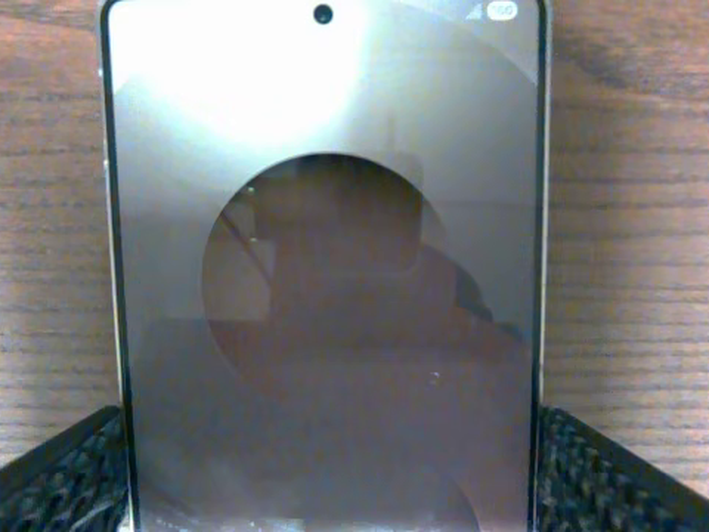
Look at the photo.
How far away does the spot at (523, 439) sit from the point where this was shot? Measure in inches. Approximately 3.6 in.
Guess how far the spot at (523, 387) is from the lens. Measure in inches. Approximately 3.5 in.
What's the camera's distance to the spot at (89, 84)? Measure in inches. Approximately 3.4 in.
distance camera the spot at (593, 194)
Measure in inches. Approximately 3.7 in.
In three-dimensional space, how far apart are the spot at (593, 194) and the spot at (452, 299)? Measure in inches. Approximately 1.4 in.
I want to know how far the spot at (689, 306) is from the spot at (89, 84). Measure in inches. Approximately 4.9 in.
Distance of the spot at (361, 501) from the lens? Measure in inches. Approximately 3.5 in.
